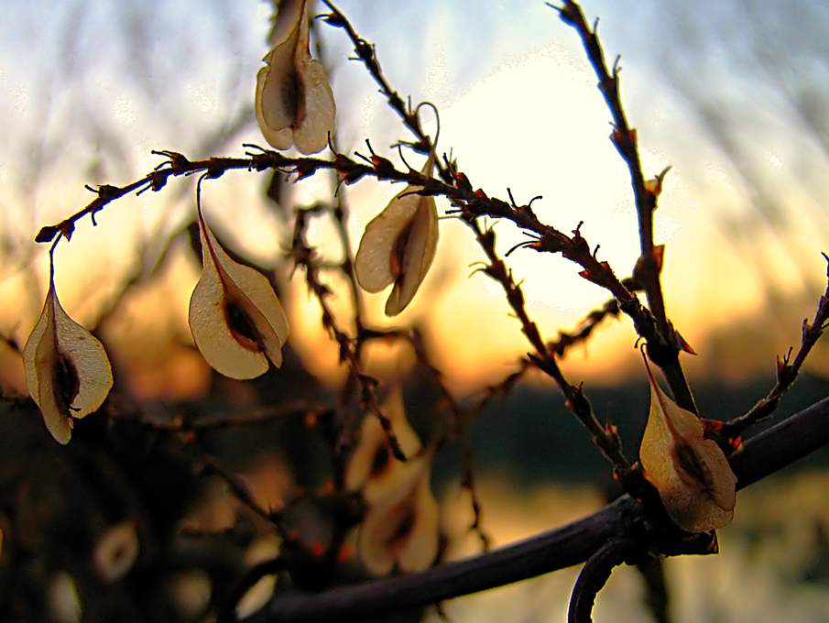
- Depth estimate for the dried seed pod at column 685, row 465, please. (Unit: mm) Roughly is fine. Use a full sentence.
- The depth of the dried seed pod at column 685, row 465 is 135mm.
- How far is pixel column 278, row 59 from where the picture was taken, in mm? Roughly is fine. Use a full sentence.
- Pixel column 278, row 59 sits 148mm from the camera.
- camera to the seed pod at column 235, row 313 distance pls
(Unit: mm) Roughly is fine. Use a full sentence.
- The photo places the seed pod at column 235, row 313 at a depth of 141mm.
